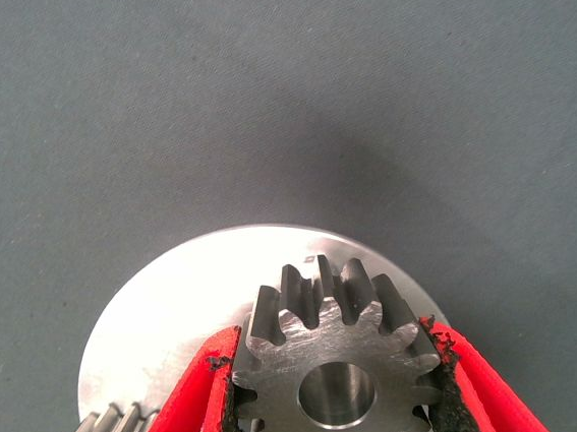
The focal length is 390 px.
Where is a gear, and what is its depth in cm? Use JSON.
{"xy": [341, 358], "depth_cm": 7.4}
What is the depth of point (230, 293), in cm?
12.8
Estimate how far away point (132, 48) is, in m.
0.116
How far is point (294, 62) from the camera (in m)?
0.119
